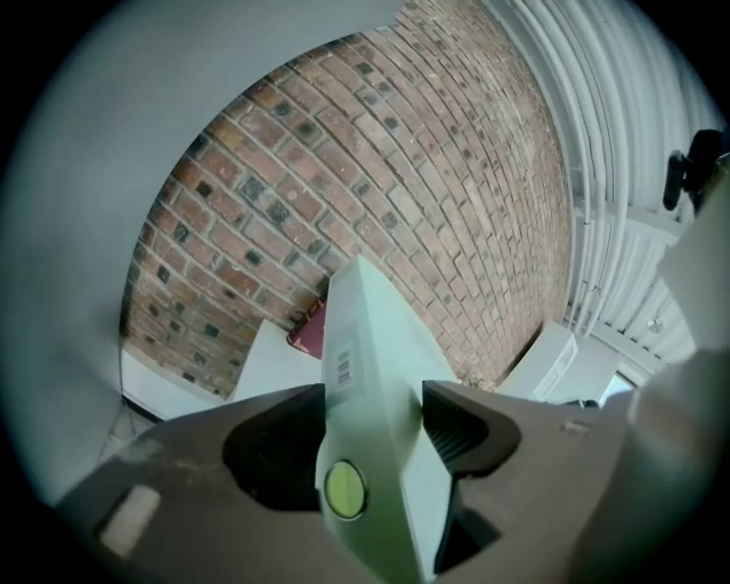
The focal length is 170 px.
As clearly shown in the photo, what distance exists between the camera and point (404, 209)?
41.2 cm

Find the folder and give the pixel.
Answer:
[372,399]

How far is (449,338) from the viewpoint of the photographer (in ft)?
2.25

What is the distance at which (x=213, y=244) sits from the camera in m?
0.29

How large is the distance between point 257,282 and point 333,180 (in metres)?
0.29

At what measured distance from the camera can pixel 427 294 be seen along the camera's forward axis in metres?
0.55

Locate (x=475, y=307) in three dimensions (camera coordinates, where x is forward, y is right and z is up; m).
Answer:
(0.670, 0.453, -0.056)

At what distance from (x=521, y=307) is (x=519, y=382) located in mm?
731

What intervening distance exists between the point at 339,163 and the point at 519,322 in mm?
1330

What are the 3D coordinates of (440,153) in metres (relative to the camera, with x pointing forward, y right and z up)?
(0.377, 0.197, 0.391)

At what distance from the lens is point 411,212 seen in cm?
42.2

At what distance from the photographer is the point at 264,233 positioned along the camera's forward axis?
1.075 feet

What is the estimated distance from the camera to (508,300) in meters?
0.77

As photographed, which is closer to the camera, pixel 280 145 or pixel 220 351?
pixel 280 145

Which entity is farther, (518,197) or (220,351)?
(518,197)

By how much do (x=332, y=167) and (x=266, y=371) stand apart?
444 mm

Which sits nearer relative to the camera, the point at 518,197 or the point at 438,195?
the point at 438,195

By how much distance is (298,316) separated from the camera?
1.399 feet
